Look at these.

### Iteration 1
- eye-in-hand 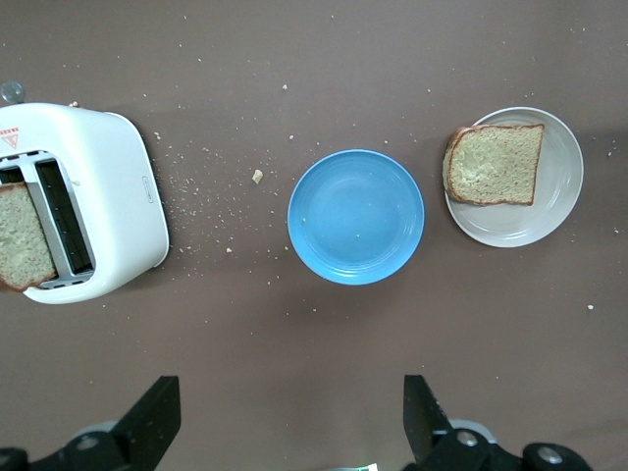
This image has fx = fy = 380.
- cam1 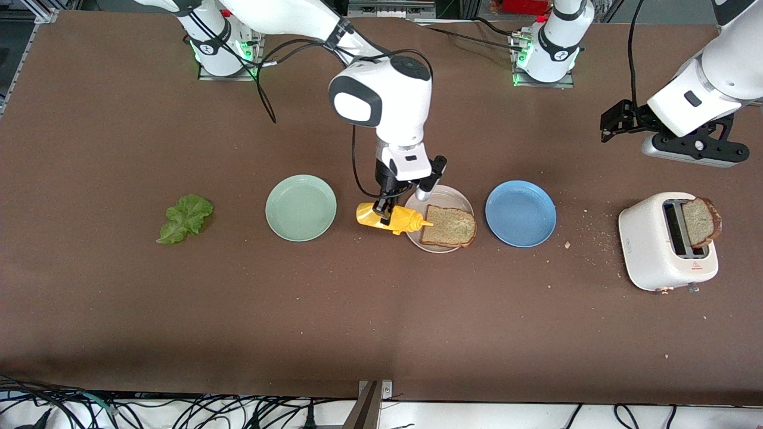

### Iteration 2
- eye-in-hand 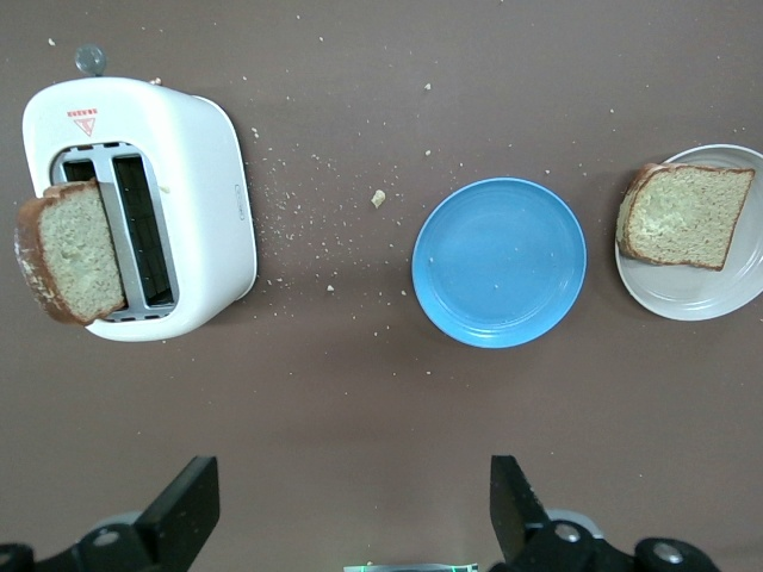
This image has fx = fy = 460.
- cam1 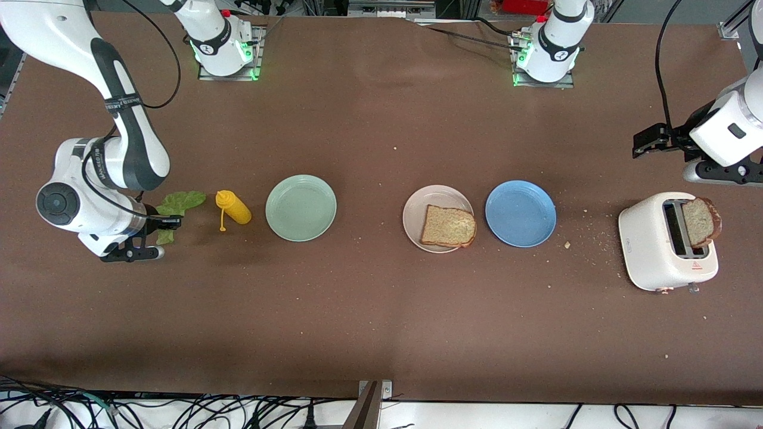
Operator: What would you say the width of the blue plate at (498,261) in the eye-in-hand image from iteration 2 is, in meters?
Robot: 0.197 m
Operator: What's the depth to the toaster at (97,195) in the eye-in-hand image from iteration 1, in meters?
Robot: 0.413 m
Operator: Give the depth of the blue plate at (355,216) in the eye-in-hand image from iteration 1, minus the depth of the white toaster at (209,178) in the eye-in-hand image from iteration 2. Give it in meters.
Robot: 0.146 m
